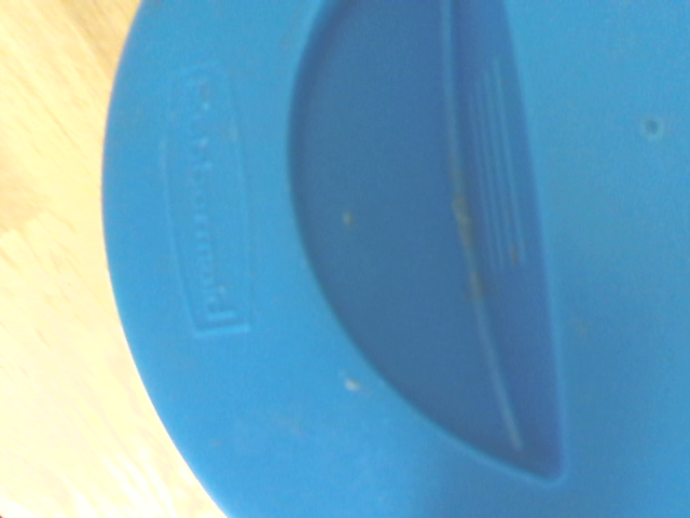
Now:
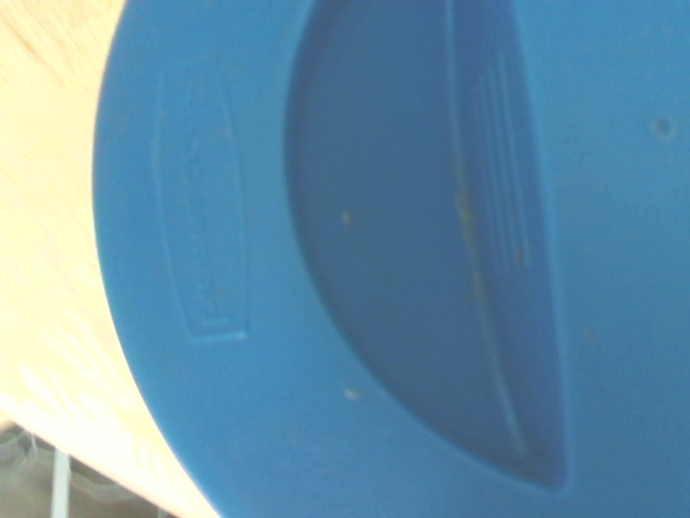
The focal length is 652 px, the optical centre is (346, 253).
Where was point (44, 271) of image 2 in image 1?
[111, 392]
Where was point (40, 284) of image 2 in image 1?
[106, 407]
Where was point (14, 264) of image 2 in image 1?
[84, 385]
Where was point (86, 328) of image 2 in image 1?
[146, 459]
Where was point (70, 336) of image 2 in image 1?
[130, 468]
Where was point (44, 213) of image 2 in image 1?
[117, 328]
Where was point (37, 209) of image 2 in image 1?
[111, 325]
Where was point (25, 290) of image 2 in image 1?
[91, 414]
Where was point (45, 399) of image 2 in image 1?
out of view
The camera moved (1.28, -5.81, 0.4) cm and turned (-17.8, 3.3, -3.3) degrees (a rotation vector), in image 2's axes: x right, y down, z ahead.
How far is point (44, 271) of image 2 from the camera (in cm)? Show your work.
Same point in image 1: (111, 392)
Lens distortion: small
With the camera's turn undone = (111, 392) rotated by (17.8, -3.3, 3.3) degrees = (69, 173)
Disparity in y = 173 - 271 = -98 px
Pixels from centre = 173 - 253 = -80 px
Depth = (focal length · move down - pixels from centre · move ahead) / disparity = (652 · (-5.81) - (-80) · 0.4) / (-98) = (-3788.12 - (-32)) / (-98) = -3756.12 / (-98) = 38.3 cm
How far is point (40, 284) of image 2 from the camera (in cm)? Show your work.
Same point in image 1: (106, 407)
Lens distortion: small
With the camera's turn undone = (106, 407) rotated by (17.8, -3.3, 3.3) degrees = (65, 188)
Disparity in y = 188 - 284 = -96 px
Pixels from centre = 188 - 253 = -65 px
Depth = (focal length · move down - pixels from centre · move ahead) / disparity = (652 · (-5.81) - (-65) · 0.4) / (-96) = (-3788.12 - (-26)) / (-96) = -3762.12 / (-96) = 39.2 cm
